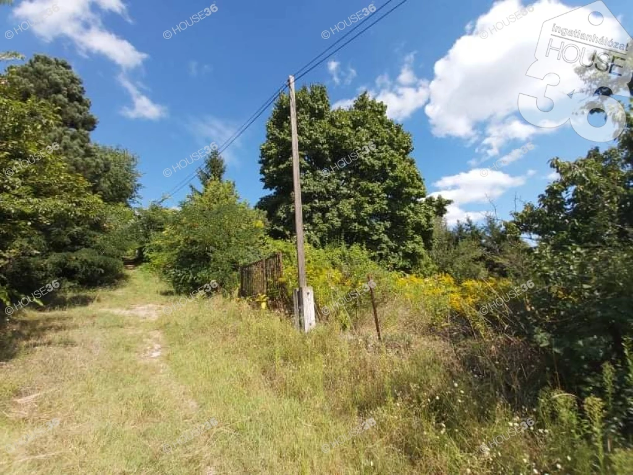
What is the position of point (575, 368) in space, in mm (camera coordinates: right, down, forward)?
(1961, 991, 2344)

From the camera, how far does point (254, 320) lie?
22.3 ft

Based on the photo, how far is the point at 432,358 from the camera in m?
3.63

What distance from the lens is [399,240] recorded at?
54.3 feet

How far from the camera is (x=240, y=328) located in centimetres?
655

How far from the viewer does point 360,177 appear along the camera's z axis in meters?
16.4

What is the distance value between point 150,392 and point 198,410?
2.96 ft

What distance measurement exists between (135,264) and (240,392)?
20165mm

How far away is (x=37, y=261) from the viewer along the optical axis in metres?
9.63

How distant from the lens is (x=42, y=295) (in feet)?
35.3

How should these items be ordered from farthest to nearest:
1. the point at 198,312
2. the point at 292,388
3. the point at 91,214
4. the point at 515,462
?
the point at 198,312 → the point at 91,214 → the point at 292,388 → the point at 515,462

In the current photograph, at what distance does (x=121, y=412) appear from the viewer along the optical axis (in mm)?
3479

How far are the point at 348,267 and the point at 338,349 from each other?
11.9 feet

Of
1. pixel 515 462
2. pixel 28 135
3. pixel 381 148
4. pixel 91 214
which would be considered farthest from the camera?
pixel 381 148

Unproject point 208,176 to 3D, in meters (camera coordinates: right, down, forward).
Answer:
(-8.85, -4.99, 25.36)

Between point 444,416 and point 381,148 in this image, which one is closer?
point 444,416

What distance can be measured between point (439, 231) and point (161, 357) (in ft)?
72.8

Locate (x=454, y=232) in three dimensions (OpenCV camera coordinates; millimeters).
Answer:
(10870, -366, 24438)

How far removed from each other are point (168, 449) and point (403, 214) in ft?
49.1

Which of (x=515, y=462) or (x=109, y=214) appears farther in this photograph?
(x=109, y=214)

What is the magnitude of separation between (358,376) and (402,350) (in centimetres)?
75

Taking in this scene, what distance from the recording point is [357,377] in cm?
385

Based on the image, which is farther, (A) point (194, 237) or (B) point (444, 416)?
(A) point (194, 237)
